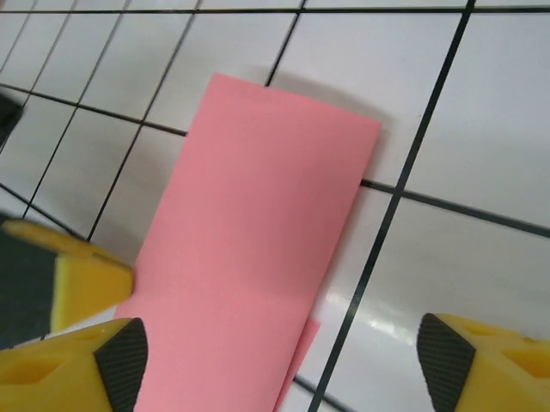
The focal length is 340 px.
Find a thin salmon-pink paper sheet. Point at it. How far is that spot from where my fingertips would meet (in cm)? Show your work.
Where the fingertips would meet: at (282, 334), depth ≈ 9.3 cm
Thin salmon-pink paper sheet: at (241, 240), depth ≈ 17.3 cm
Ahead = object depth − fingertip depth = 17.3 − 9.3 = 8.0 cm
Right of the fingertips ≈ -1.9 cm
Down from the fingertips ≈ -1.9 cm
Straight-line distance = √(ahead² + right² + down²) = √(8.0² + (-1.9)² + (-1.9)²) = 8.4 cm
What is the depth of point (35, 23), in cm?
40.9
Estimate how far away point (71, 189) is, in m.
0.282
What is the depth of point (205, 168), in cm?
18.2
